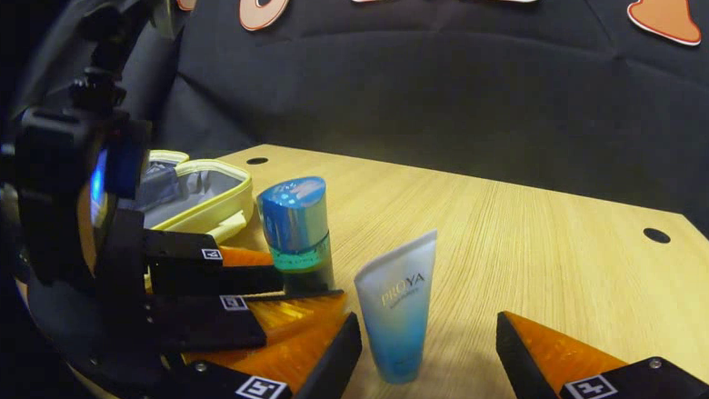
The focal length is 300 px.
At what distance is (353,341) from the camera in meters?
0.139

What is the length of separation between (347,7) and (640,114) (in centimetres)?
60.5

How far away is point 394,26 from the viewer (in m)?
0.452

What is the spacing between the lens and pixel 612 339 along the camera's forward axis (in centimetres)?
15.0

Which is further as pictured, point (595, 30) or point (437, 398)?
point (595, 30)

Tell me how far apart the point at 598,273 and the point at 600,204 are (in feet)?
0.788

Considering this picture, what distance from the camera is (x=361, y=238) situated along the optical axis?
361 mm

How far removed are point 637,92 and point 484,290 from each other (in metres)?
0.446

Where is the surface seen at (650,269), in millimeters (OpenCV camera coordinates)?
(360, 108, 210)

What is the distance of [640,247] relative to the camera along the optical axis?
25.4 cm

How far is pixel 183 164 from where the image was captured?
46.4 centimetres

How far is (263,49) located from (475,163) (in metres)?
0.616

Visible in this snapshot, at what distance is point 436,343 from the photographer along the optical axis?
201mm

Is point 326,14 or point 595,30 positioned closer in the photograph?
point 595,30

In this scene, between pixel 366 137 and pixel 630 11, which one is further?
pixel 366 137

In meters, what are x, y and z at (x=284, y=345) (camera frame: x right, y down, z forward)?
(-0.036, 0.074, 0.115)

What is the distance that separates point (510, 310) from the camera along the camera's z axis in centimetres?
22.0

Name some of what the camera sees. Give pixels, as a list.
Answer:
- white tube [397,308]
